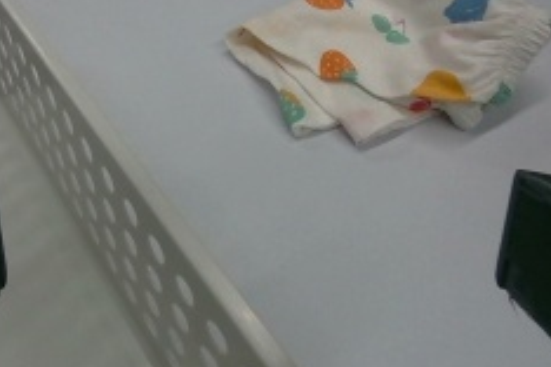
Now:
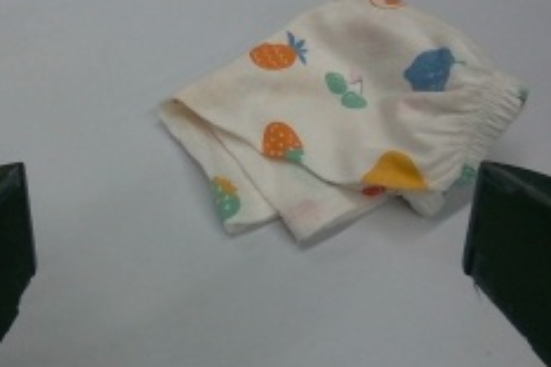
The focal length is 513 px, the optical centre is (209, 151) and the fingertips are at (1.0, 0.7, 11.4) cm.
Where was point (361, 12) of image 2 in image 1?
out of view
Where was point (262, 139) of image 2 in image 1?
[319, 64]
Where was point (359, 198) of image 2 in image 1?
[407, 112]
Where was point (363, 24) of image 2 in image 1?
out of view
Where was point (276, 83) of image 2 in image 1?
[329, 21]
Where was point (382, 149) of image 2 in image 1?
[427, 69]
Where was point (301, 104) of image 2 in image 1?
[351, 38]
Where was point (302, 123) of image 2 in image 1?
[354, 52]
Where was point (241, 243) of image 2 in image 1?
[307, 144]
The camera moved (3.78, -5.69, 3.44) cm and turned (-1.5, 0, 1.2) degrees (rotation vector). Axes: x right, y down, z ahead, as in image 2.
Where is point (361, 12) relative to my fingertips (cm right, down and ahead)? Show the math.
Match in image 1: out of view, so can't triangulate
Depth ≈ 31.2 cm
Right of the camera = (x - centre x) × depth / focal length = (361 - 209) × 31.2 / 513 = 9.2 cm
Down from the camera = (y - centre y) × depth / focal length = (12 - 151) × 31.2 / 513 = -8.5 cm
From the fingertips = (right, down, depth) - fingertips = (9.2, -8.5, 31.2) - (1.0, 0.7, 11.4) = (8.2, -9.2, 19.8) cm
Between the fingers? no
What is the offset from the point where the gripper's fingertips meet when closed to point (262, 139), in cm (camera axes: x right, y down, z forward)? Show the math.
Match in image 1: (319, 64)
Lens distortion: small
Corrected for the turn = (319, 64) rotated by (1.5, 0, -1.2) degrees = (318, 48)
Disparity in y = 48 - 139 = -91 px
Pixels from centre = 48 - 151 = -103 px
Depth = (focal length × move down - pixels from centre × move ahead) / disparity = (513 × (-5.69) - (-103) × 3.44) / (-91) = (-2918.97 - (-354.32)) / (-91) = -2564.65 / (-91) = 28.2 cm
Right of the camera = (x - centre x) × depth / focal length = (262 - 209) × 28.2 / 513 = 2.9 cm
Down from the camera = (y - centre y) × depth / focal length = (139 - 151) × 28.2 / 513 = -0.7 cm
From the fingertips = (right, down, depth) - fingertips = (2.9, -0.7, 28.2) - (1.0, 0.7, 11.4) = (1.9, -1.4, 16.8) cm
Between the fingers? no
